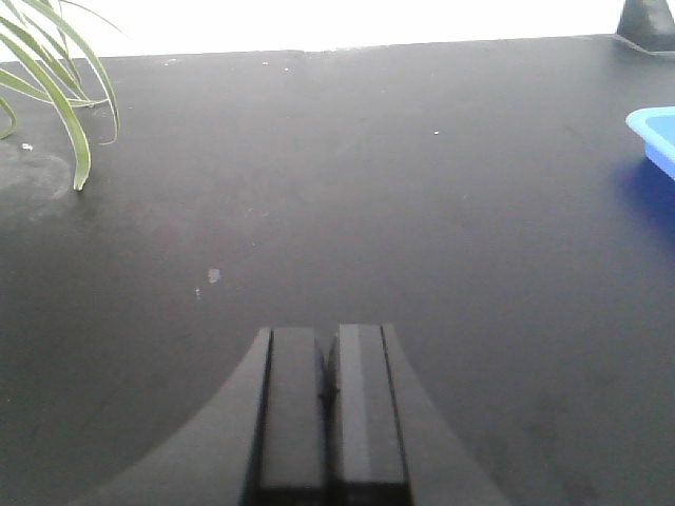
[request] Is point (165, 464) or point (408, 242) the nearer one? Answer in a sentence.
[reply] The closer one is point (165, 464).
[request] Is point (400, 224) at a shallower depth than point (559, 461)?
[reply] nope
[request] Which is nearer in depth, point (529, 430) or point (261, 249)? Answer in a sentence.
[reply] Point (529, 430) is closer to the camera.
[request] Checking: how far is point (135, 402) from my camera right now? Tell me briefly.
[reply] 0.267 m, roughly.
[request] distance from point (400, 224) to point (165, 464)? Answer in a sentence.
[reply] That's roughly 0.330 m.
